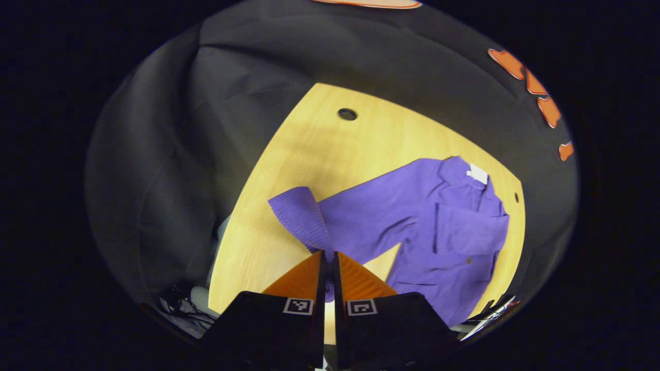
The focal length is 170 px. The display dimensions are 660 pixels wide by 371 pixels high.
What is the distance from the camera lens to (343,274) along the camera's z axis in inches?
3.99

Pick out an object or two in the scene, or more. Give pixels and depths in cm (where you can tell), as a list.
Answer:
- purple button-front garment (448, 242): 28.8 cm
- floor (195, 327)
- wooden table (320, 154): 35.8 cm

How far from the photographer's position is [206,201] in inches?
25.00

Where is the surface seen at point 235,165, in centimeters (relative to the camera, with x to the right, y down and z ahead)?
(-50.2, -14.3, 77.8)

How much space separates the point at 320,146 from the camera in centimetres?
36.7

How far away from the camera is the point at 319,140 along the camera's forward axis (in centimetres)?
37.4

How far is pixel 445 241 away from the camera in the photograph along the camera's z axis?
0.291 m

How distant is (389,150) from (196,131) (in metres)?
0.710

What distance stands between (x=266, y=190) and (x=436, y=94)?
55.8 centimetres

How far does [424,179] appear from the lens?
1.155ft

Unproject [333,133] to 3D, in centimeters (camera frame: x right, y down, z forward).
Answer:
(1.1, -15.4, 38.8)

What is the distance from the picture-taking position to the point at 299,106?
0.418 meters

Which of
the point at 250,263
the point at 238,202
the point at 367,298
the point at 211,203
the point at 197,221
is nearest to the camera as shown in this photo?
the point at 367,298

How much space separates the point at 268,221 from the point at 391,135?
390 millimetres

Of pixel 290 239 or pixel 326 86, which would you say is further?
pixel 326 86

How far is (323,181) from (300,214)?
0.176m

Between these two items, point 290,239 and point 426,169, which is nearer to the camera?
point 290,239

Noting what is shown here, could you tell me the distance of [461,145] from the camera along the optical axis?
441mm
